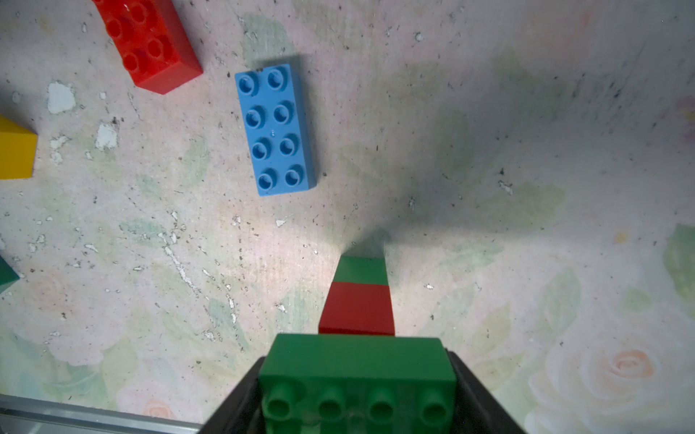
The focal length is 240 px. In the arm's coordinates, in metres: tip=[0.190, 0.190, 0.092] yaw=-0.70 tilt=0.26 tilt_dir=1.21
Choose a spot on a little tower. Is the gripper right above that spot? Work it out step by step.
Little tower: at (359, 300)
Going straight down, the gripper lands at: (352, 363)
Error right in the picture ~ 0.001 m
Error up in the picture ~ 0.008 m
Picture right, in the arm's axes = (cos(yaw), sin(yaw)) = (cos(-0.70), sin(-0.70)) = (0.765, -0.644)
Picture up, in the arm's axes = (-sin(yaw), cos(yaw)) = (0.644, 0.765)
Move = error right * picture right + error up * picture up = 0.001 * (0.765, -0.644) + 0.008 * (0.644, 0.765) = (0.006, 0.005) m
Target = tip + move = (0.190, 0.190) + (0.006, 0.005) = (0.196, 0.195) m
Length of the move = sqrt(0.006**2 + 0.005**2) = 0.008 m
Lined up (within 0.02 m)? 0.008 < 0.02, so yes
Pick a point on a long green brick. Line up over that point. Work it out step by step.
Long green brick: at (357, 368)
Going straight down, the gripper lands at: (352, 363)
Error right in the picture ~ 0.002 m
Error up in the picture ~ 0.013 m (measured parallel to the ground, though from here the point appears below the landing spot)
Picture right, in the arm's axes = (cos(yaw), sin(yaw)) = (cos(-0.70), sin(-0.70)) = (0.765, -0.644)
Picture up, in the arm's axes = (-sin(yaw), cos(yaw)) = (0.644, 0.765)
Move = error right * picture right + error up * picture up = 0.002 * (0.765, -0.644) + 0.013 * (0.644, 0.765) = (0.010, 0.009) m
Target = tip + move = (0.190, 0.190) + (0.010, 0.009) = (0.200, 0.199) m
Length of the move = sqrt(0.010**2 + 0.009**2) = 0.013 m
Lined up to begin with (within 0.02 m)? 0.013 < 0.02, so yes
